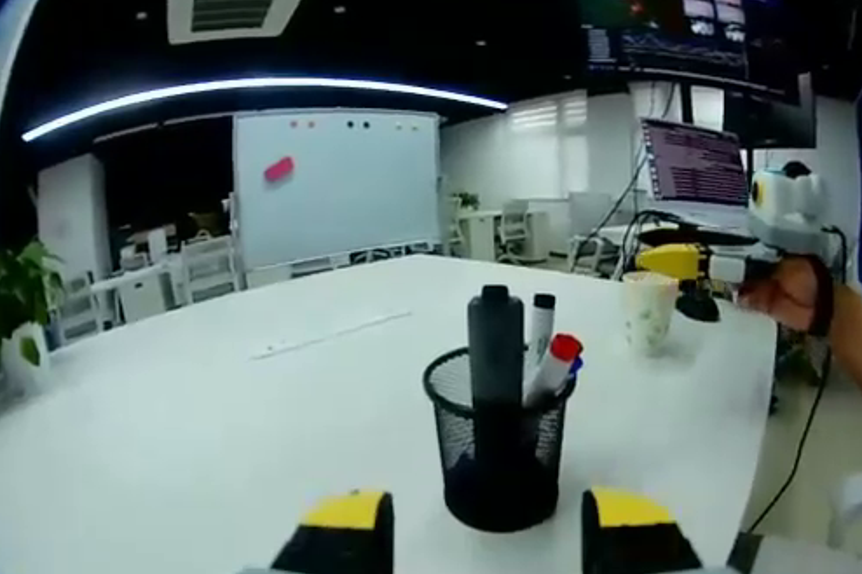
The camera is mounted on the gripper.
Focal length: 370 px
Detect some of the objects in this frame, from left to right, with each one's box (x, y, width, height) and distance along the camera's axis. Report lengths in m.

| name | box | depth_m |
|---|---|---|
| white chair | [180, 236, 61, 68] | 2.511 |
| whiteboard | [234, 110, 206, 160] | 1.203 |
| black mesh pen holder | [424, 349, 152, 183] | 0.185 |
| white chair | [447, 218, 21, 38] | 4.256 |
| white chair | [497, 201, 32, 62] | 4.875 |
| white marker | [523, 335, 60, 72] | 0.174 |
| white marker | [529, 293, 28, 73] | 0.219 |
| paper cup | [623, 272, 56, 84] | 0.406 |
| computer monitor | [642, 120, 107, 86] | 0.769 |

